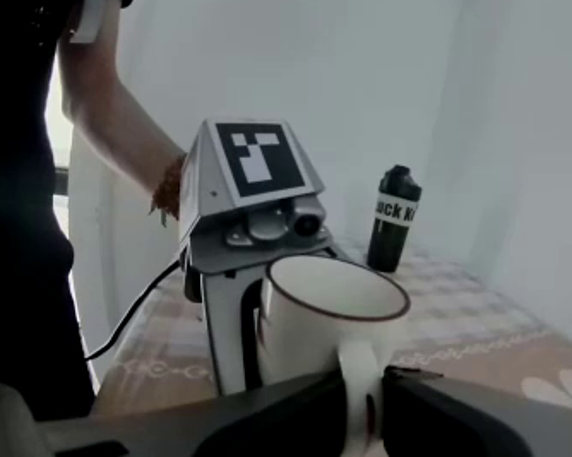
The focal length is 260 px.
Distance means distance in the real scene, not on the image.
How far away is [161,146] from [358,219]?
0.662 meters

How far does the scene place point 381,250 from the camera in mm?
493

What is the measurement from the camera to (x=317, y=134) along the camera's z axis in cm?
72.6

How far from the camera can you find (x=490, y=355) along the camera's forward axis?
232mm

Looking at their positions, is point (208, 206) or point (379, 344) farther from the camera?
point (208, 206)

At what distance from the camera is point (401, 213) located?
17.96 inches

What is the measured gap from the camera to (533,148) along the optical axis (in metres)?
0.373

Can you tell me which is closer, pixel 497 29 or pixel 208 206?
pixel 208 206

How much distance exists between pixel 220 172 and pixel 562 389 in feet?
1.342

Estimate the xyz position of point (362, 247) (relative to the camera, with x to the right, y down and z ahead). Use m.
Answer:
(0.200, 0.050, 0.663)

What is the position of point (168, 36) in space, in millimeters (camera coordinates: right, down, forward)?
(-344, -507, 621)

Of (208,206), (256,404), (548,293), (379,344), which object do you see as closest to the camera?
(256,404)

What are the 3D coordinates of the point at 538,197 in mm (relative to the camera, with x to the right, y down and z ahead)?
(496, -72, 355)

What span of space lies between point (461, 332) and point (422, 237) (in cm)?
50.8

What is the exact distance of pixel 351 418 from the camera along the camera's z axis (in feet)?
0.283

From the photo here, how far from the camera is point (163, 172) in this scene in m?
0.233

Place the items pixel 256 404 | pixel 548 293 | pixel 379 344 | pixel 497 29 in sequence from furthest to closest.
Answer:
pixel 497 29, pixel 548 293, pixel 379 344, pixel 256 404

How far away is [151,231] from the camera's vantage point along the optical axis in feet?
2.371

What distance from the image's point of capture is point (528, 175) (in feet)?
1.260

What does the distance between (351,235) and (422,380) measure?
73.1 cm

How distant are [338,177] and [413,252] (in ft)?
1.042

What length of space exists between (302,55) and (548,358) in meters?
0.875

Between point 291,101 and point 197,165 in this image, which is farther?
point 291,101
